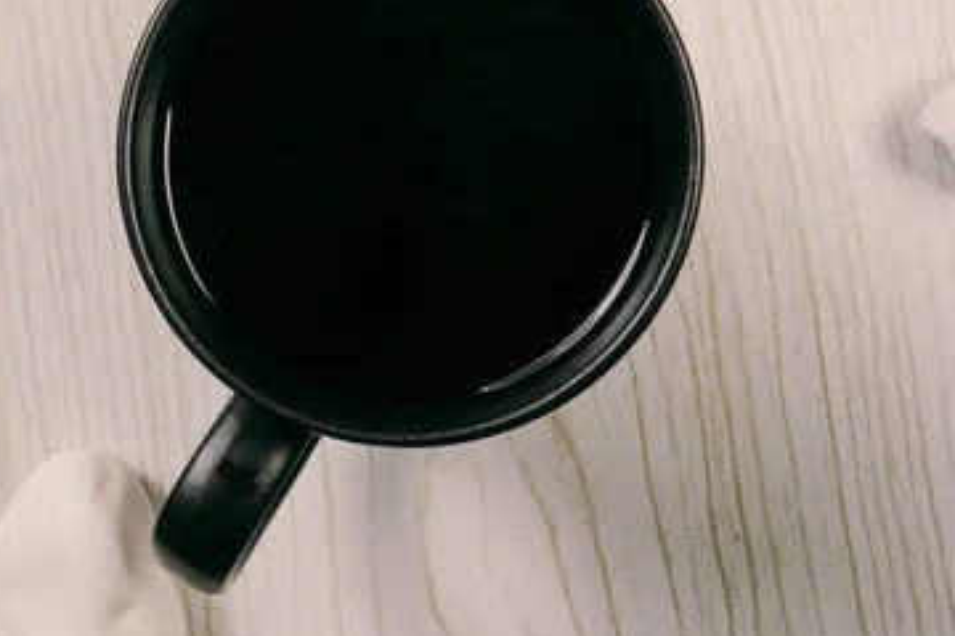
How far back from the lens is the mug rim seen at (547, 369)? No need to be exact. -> 0.42 metres
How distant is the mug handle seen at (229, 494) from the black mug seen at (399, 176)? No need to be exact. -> 0.06 metres
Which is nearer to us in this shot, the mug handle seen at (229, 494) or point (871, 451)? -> the mug handle seen at (229, 494)
